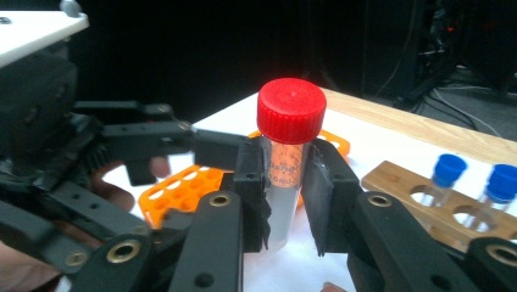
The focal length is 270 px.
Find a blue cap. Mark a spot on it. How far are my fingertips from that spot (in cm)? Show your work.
Where the fingertips would meet: at (278, 161), depth: about 11.2 cm
Blue cap: at (451, 166), depth: about 16.9 cm
Forward = object depth - fingertip depth = 16.9 - 11.2 = 5.7 cm
Right of the fingertips: about 11.6 cm
Down from the fingertips: about 0.7 cm
Straight-line distance = sqrt(forward^2 + right^2 + down^2) = sqrt(5.7^2 + 11.6^2 + 0.7^2) = 12.9 cm
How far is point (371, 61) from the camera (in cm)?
142.8
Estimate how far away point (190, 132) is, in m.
0.157
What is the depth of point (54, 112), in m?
0.137
